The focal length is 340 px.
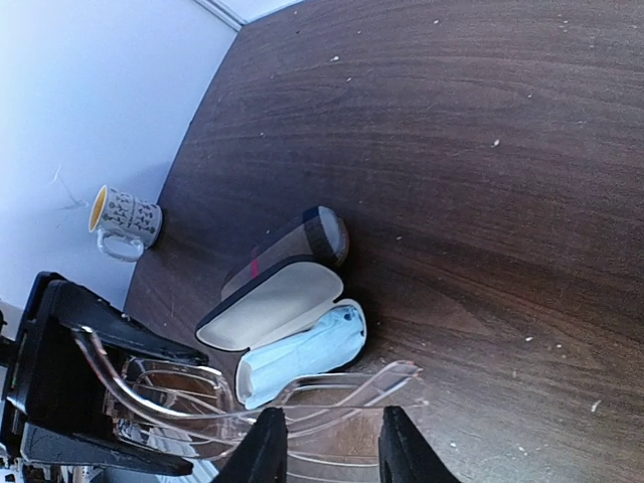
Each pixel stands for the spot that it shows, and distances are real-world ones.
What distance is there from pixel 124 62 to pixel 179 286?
470 millimetres

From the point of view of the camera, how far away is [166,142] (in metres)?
0.65

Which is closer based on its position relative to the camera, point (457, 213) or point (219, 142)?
point (457, 213)

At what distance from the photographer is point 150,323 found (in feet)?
1.66

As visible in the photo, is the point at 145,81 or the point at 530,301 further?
the point at 145,81

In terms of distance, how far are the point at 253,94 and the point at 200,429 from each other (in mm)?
495

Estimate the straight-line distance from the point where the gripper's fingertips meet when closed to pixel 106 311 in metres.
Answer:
0.12

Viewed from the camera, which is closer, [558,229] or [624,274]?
[624,274]

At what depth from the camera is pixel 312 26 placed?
462 millimetres

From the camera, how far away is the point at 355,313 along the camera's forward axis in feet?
0.88

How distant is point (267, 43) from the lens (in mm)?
535

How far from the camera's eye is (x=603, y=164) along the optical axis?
18.5 cm

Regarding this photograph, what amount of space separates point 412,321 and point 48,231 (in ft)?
2.17

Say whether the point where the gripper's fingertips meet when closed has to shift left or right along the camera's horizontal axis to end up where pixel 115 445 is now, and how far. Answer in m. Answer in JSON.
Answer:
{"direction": "left", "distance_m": 0.092}

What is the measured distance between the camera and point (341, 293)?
0.29 m

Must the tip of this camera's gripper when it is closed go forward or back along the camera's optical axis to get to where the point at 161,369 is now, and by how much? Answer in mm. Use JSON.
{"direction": "forward", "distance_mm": 44}

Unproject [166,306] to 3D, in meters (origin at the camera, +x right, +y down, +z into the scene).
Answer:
(-0.248, 0.104, 0.483)

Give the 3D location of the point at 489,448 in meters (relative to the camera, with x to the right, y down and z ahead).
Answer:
(0.110, 0.141, 0.183)

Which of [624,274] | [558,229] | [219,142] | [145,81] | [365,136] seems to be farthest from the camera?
[145,81]

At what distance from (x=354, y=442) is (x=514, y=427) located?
0.13 meters

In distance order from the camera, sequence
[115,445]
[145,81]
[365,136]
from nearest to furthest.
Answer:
1. [115,445]
2. [365,136]
3. [145,81]

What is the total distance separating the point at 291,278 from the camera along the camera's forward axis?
25.6 centimetres

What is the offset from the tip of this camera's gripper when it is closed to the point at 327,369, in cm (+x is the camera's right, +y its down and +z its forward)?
(-0.1, 4.7, 16.1)

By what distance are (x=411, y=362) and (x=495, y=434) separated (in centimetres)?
8.4

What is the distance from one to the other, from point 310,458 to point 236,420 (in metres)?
0.18

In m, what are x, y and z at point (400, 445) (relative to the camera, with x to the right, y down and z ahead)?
(0.017, 0.048, 0.068)

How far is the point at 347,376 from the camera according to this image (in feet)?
0.88
